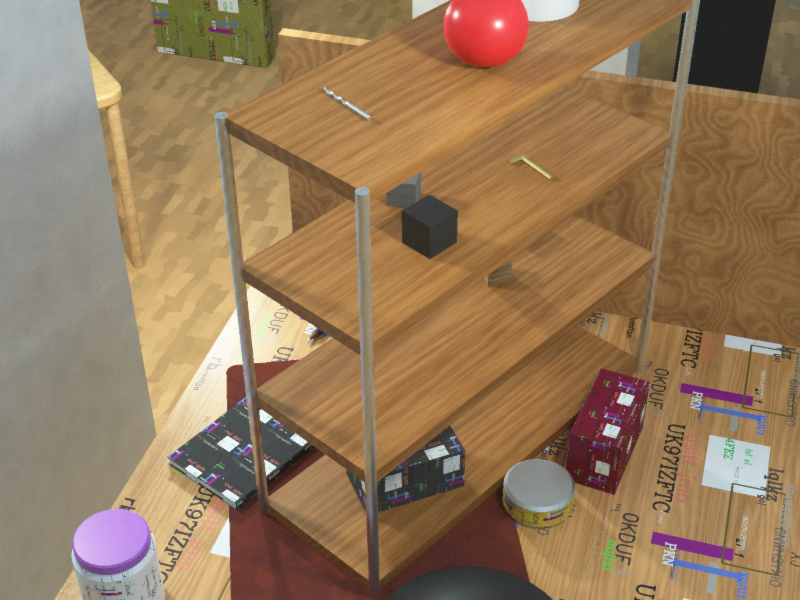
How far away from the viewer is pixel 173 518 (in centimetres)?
154.3

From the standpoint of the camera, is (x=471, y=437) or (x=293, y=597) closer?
(x=293, y=597)

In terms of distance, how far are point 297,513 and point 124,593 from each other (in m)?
0.238

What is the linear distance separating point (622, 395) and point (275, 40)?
97.48 inches

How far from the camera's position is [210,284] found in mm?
2910

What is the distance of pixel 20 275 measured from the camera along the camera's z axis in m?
1.763

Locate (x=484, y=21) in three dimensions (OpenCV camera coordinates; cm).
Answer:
(8.0, -26.3, 121.7)

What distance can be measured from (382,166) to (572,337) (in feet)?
2.300

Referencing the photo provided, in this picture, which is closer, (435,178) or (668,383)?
(435,178)

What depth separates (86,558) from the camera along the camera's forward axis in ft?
4.438

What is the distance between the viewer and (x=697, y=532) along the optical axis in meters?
1.520

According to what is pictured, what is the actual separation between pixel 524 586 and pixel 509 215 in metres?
0.415

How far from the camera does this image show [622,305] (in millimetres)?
1965

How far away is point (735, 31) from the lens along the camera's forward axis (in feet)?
9.458

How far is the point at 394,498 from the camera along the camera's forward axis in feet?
4.984

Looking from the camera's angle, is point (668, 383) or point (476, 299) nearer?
point (476, 299)

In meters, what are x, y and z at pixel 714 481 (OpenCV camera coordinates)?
(0.386, 0.223, 1.583)
